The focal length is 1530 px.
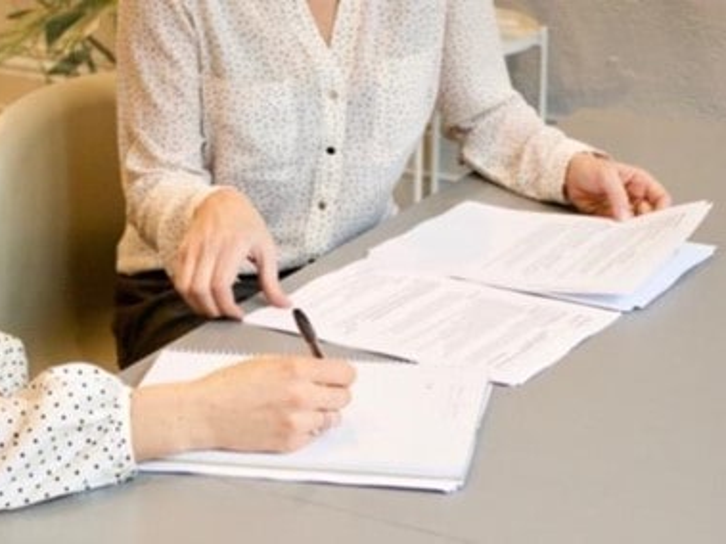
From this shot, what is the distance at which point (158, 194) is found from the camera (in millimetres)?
1555

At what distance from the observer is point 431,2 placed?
1761 millimetres

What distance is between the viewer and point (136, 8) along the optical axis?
1624 millimetres

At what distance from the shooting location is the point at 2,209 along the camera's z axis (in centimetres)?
163

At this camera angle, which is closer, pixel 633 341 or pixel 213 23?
pixel 633 341

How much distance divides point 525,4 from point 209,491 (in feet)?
6.47

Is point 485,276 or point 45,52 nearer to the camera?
point 485,276

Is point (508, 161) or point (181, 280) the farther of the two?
point (508, 161)

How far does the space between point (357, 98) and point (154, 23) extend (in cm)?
24

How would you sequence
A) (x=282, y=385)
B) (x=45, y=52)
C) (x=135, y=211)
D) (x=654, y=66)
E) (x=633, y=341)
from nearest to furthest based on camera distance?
(x=282, y=385) → (x=633, y=341) → (x=135, y=211) → (x=654, y=66) → (x=45, y=52)

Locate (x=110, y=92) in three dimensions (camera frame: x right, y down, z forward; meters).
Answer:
(-0.29, -0.21, 1.76)

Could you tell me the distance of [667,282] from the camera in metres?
1.46

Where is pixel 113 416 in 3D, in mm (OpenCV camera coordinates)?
(-180, 105, 1102)

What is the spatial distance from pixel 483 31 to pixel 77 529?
99 centimetres

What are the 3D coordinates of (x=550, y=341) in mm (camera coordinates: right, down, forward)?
(163, 61, 1336)

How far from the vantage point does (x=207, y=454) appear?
111 cm

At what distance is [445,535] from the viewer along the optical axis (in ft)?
3.37

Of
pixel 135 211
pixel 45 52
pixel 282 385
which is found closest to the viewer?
pixel 282 385

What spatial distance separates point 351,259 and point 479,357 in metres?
0.28

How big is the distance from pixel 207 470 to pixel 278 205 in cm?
64

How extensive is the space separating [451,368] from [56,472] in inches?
13.9

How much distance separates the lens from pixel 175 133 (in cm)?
162

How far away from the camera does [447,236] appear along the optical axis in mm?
1580
